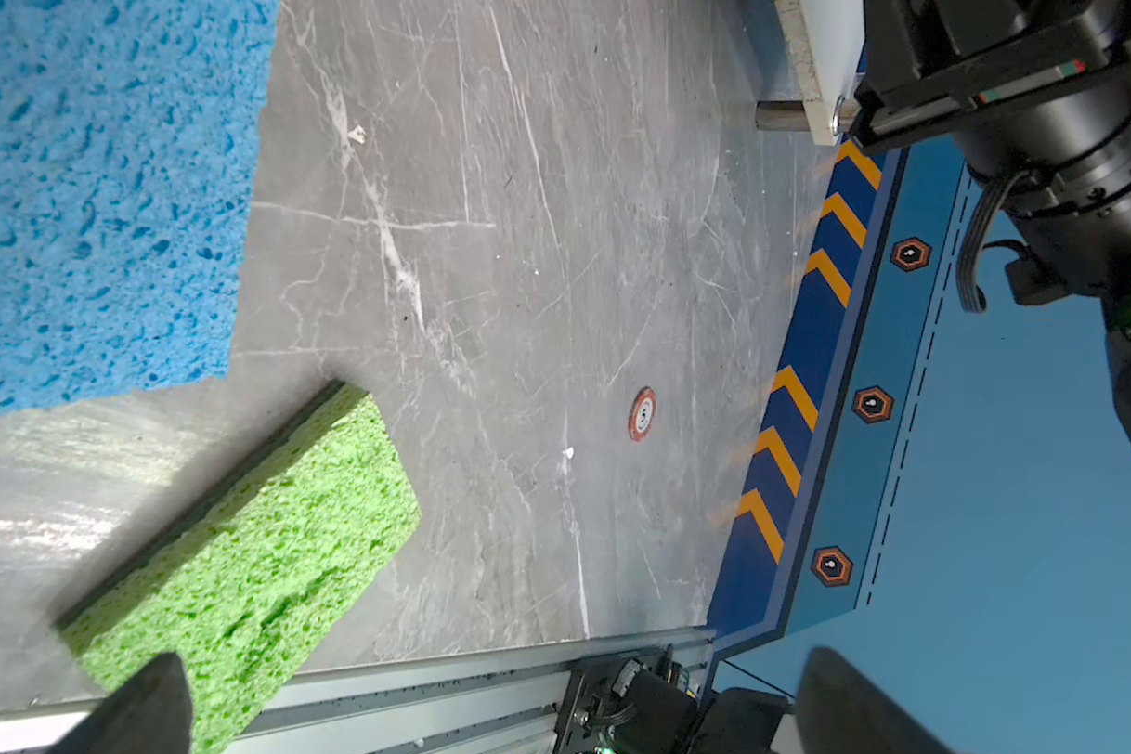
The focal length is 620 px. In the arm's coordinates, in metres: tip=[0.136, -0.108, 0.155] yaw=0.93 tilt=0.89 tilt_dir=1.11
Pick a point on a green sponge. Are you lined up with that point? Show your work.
Green sponge: pixel (261, 567)
Where the gripper would land, going straight down: (96, 409)
Offset right in the image ≈ 0.033 m
Offset up in the image ≈ -0.063 m
Image right, in the arm's axes = (cos(yaw), sin(yaw)) = (cos(0.93), sin(0.93)) = (0.598, 0.802)
Image up, in the arm's axes = (-sin(yaw), cos(yaw)) = (-0.802, 0.598)
Move = offset right × image right + offset up × image up = 0.033 × (0.598, 0.802) + (-0.063) × (-0.802, 0.598) = (0.070, -0.011) m
New position = tip + move = (0.136, -0.108) + (0.070, -0.011) = (0.206, -0.119) m
Length of the move = √(0.070² + (-0.011)²) = 0.071 m
Lined up (within 0.02 m)? 0.071 ≥ 0.02, so no
